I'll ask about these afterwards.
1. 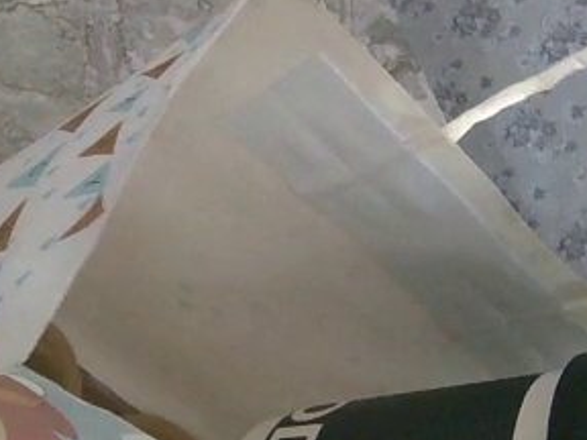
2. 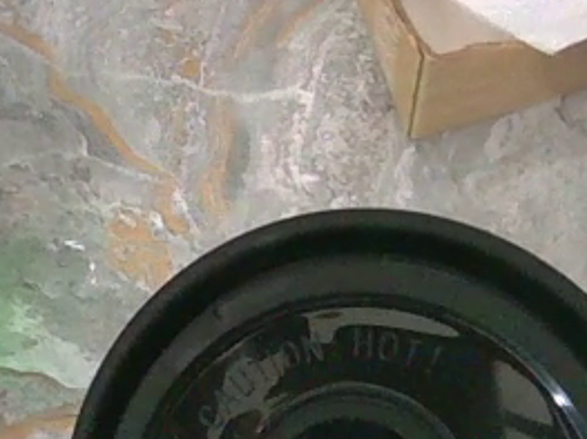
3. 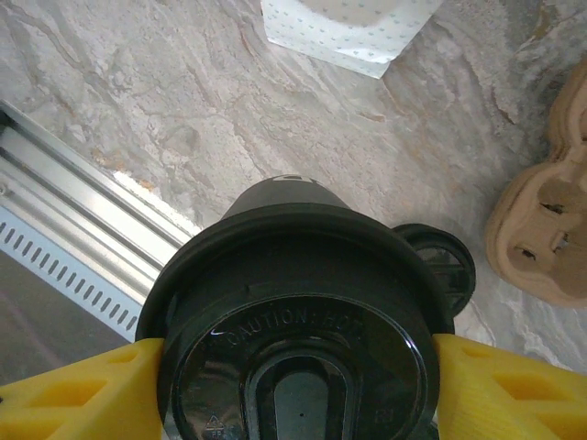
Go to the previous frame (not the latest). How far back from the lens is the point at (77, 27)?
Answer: 26.1 cm
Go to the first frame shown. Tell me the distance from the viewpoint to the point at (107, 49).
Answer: 48.1 cm
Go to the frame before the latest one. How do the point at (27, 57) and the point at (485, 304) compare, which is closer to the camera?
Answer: the point at (485, 304)
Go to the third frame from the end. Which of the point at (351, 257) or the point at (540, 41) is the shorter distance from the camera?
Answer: the point at (351, 257)
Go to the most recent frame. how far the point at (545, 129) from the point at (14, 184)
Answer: 51.9 cm
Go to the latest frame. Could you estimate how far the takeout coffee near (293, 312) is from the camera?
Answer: 7.8 cm
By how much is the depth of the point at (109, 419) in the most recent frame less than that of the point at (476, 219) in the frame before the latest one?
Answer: 17.5 cm
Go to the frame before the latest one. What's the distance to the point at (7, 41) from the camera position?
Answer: 26.3 cm
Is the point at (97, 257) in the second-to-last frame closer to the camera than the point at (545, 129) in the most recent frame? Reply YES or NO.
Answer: YES
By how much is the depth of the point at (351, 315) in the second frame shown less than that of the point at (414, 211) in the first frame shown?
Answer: 11.2 cm
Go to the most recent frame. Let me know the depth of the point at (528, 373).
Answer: 7.1 cm
